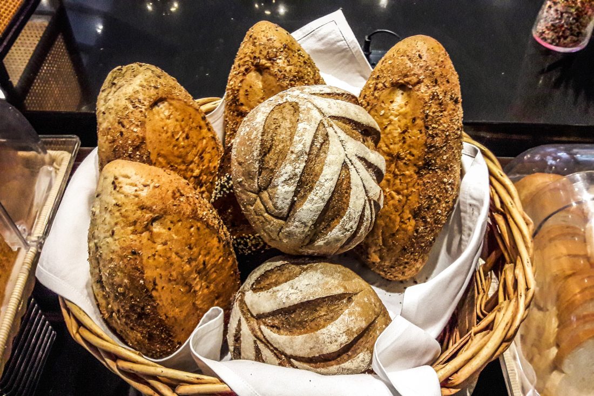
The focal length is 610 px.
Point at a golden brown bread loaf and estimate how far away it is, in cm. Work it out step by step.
Location: (413, 153)
Endpoints: (404, 278), (422, 35)
Span in pixels = sqrt((422 - 404)^2 + (278 - 35)^2) = 244 px
Actual span ≈ 25.1 cm
Depth = focal length * actual span / span in pixels = 610 * 25.1 / 244 = 62.8 cm
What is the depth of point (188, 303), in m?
0.57
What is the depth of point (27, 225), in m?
0.80
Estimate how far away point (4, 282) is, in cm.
70.4
